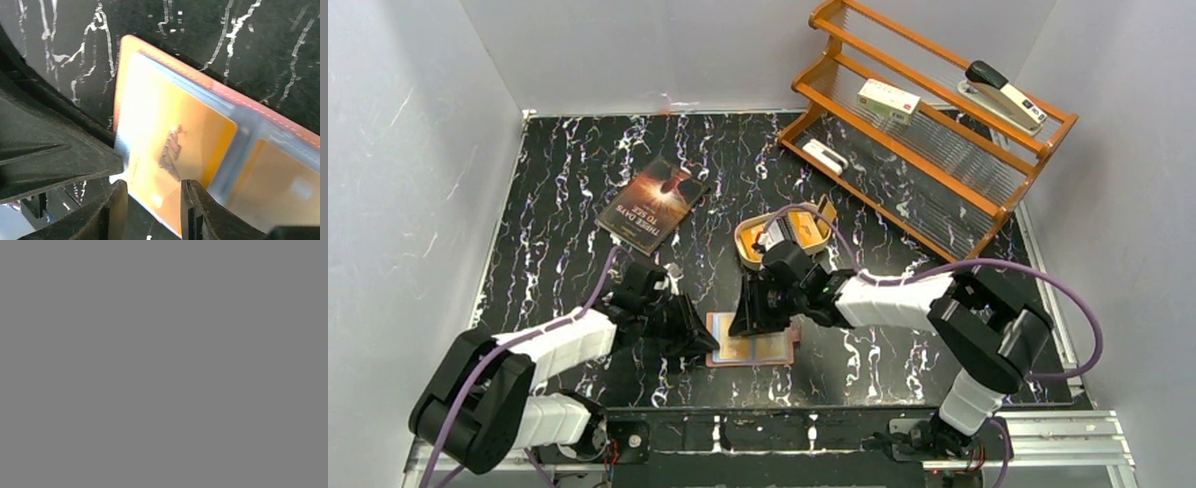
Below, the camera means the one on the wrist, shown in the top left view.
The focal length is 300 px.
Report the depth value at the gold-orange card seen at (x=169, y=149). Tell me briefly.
It's 15.9 cm away.
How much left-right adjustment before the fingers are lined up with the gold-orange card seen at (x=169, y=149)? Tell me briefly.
It comes to 0.8 cm to the right.
